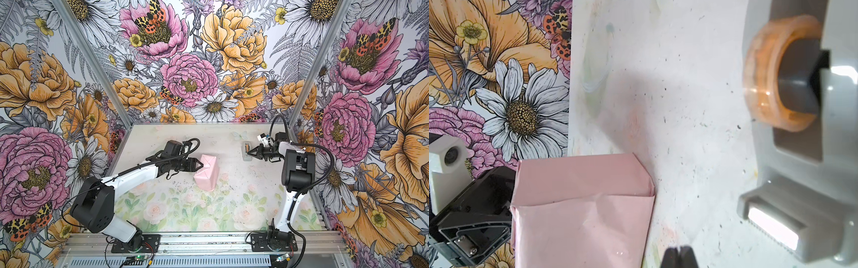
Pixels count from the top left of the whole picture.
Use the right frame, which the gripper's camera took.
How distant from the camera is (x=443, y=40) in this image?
0.743m

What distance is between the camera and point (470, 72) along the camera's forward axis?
0.782 metres

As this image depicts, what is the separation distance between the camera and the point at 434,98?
0.767 m

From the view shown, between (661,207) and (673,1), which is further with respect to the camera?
(661,207)

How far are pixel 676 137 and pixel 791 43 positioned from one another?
17.4 cm

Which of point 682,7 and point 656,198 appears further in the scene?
point 656,198

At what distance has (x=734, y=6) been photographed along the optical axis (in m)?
0.172

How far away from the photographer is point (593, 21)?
21.50 inches

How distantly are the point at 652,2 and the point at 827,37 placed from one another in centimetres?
25.4

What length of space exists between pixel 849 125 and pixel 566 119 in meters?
0.892

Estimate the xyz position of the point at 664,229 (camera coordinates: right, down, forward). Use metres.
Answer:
(0.025, 0.095, 0.278)

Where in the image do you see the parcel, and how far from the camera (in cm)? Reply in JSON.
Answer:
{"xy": [581, 230], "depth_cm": 28.2}

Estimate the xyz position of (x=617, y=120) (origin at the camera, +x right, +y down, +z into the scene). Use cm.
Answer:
(-3.8, -2.1, 41.5)

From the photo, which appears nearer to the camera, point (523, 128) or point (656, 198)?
point (656, 198)

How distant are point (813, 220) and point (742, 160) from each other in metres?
0.081

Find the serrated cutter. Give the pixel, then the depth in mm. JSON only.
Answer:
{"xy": [773, 228], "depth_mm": 100}

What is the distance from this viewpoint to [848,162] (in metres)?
0.079

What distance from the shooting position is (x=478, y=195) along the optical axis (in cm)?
36.1

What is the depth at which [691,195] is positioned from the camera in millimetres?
231
